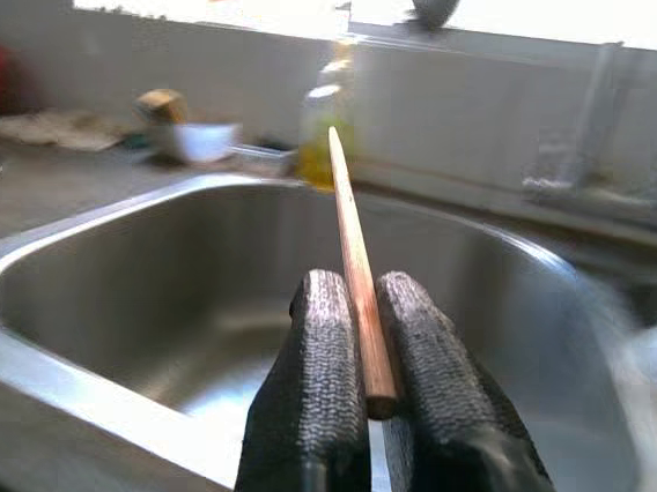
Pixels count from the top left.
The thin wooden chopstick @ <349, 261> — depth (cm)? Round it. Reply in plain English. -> That's 12 cm.
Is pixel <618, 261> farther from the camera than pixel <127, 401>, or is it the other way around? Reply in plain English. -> Looks like pixel <618, 261>.
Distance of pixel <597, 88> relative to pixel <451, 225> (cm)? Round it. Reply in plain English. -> Estimated: 22 cm.
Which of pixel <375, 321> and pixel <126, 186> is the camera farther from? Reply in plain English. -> That's pixel <126, 186>.
